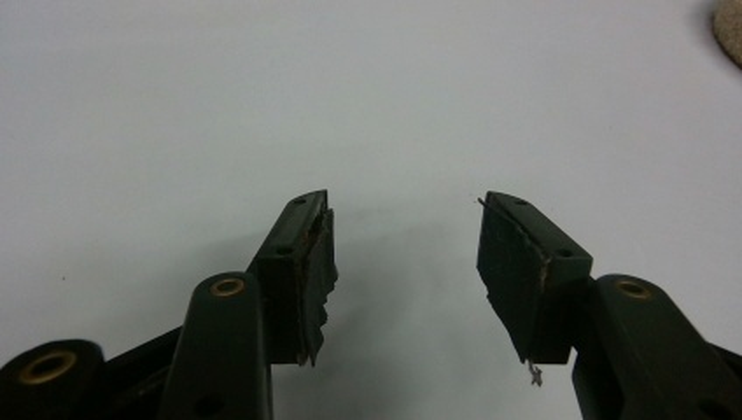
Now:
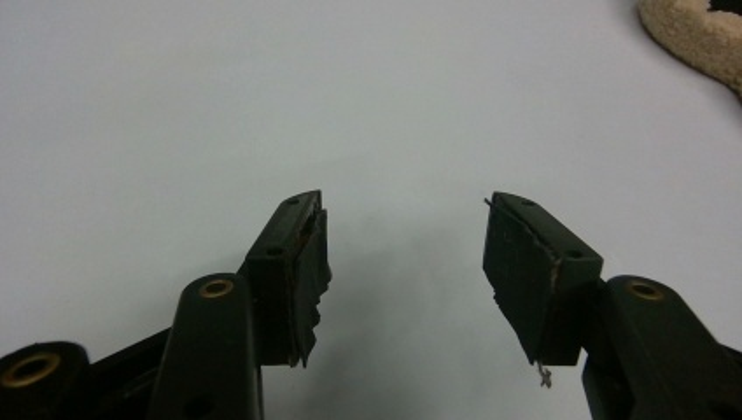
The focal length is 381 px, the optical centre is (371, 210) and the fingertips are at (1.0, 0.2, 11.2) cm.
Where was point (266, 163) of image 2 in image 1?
[274, 145]
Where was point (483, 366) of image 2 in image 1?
[477, 359]
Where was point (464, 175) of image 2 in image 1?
[472, 167]
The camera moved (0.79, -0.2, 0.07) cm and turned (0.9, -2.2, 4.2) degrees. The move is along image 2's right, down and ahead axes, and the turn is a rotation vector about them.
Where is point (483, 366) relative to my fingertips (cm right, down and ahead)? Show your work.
Same point in image 1: (477, 359)
Lens distortion: small
Corrected for the turn = (477, 359) rotated by (-0.9, 2.2, -4.2) degrees = (505, 359)
Disparity in x = 505 - 483 = 22 px
Pixels from centre = 505 - 371 = 134 px
Depth = (focal length * move right - pixels from centre * move ahead) / disparity = (381 * 0.79 - 134 * 0.07) / 22 = (300.99 - 9.38) / 22 = 291.61 / 22 = 13.3 cm
Right of the camera = (x - centre x) * depth / focal length = (483 - 371) * 13.3 / 381 = 3.9 cm
Down from the camera = (y - centre y) * depth / focal length = (366 - 210) * 13.3 / 381 = 5.4 cm
From the fingertips = (right, down, depth) - fingertips = (3.9, 5.4, 13.3) - (1.0, 0.2, 11.2) = (2.9, 5.2, 2.1) cm
Is that point where the fingertips would close? no
